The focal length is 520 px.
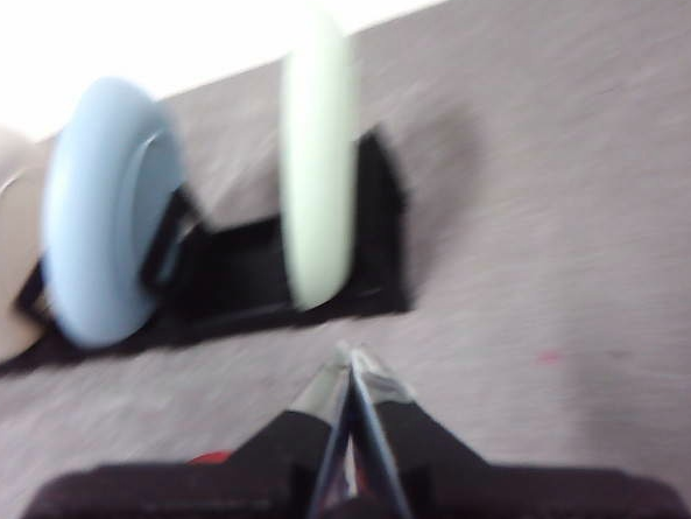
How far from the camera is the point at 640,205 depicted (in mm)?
343

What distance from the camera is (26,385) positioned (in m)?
0.46

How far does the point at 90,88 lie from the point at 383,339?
0.24 metres

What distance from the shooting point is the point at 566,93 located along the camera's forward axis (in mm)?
445

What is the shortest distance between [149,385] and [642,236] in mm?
361

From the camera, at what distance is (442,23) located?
2.003ft

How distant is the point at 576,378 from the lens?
28.6cm

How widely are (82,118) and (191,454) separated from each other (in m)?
0.22

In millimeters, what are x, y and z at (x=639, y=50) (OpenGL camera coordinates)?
(250, 178, -446)

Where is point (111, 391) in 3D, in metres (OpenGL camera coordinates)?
(-0.183, -0.103, -0.415)

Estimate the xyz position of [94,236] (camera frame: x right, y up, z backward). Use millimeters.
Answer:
(-145, 13, -307)

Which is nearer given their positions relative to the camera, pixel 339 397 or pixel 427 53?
pixel 339 397

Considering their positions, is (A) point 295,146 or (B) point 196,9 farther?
(B) point 196,9

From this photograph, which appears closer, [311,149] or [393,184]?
[311,149]

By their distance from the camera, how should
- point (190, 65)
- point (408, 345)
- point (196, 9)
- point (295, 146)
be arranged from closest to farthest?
point (295, 146) < point (408, 345) < point (196, 9) < point (190, 65)

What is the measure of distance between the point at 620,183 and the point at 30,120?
87.0cm

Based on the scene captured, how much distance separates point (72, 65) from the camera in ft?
2.54

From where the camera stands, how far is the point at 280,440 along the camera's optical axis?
0.281ft

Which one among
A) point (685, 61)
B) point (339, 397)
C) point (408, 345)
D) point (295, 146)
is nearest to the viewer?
point (339, 397)

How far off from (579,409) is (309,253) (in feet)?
0.54

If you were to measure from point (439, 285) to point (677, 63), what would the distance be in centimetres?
27.0

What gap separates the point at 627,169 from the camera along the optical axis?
0.37 metres

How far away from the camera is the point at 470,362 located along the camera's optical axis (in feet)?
1.04
